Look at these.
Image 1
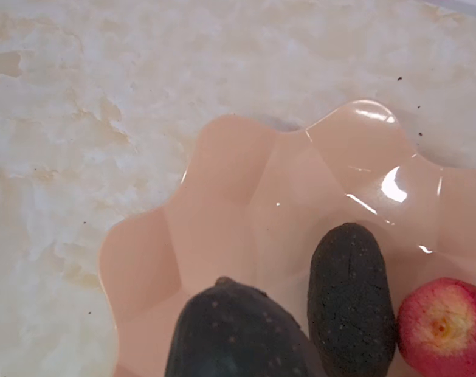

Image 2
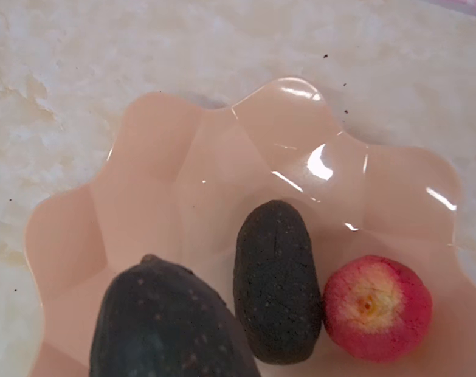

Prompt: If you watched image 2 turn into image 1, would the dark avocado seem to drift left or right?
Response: right

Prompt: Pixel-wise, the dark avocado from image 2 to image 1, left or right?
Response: right

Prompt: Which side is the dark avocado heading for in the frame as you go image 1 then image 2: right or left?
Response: left

